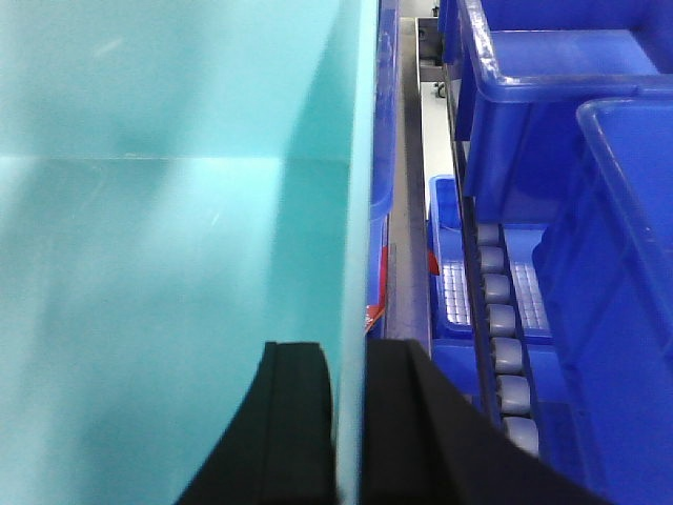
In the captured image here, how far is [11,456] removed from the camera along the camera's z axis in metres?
0.223

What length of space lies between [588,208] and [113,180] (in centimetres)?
32.4

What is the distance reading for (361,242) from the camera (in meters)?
0.143

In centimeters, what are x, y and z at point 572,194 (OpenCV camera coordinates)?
(18.9, -3.4, 42.7)

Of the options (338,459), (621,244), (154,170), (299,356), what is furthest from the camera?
(621,244)

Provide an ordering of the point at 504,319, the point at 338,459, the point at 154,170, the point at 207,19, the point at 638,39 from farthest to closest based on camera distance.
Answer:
the point at 638,39, the point at 504,319, the point at 154,170, the point at 207,19, the point at 338,459

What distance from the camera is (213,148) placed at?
22.7 centimetres

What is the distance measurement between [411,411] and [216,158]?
168mm

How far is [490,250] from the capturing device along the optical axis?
0.532 metres

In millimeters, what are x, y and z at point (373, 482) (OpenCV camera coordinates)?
(5, 34, 73)

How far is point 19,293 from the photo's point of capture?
0.727ft

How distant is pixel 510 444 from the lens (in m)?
0.082

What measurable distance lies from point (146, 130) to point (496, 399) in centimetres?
35.5

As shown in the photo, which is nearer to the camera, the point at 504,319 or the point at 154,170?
the point at 154,170

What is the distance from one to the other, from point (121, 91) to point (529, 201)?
16.32 inches

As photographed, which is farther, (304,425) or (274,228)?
(274,228)

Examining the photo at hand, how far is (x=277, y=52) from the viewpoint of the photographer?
0.200 meters

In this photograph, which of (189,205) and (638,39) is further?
(638,39)

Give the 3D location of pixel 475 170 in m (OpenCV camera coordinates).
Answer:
(0.135, -0.064, 0.516)

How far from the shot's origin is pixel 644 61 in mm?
756

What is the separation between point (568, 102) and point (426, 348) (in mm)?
230

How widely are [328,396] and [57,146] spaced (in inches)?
7.51

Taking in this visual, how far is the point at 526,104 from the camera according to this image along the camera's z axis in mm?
437
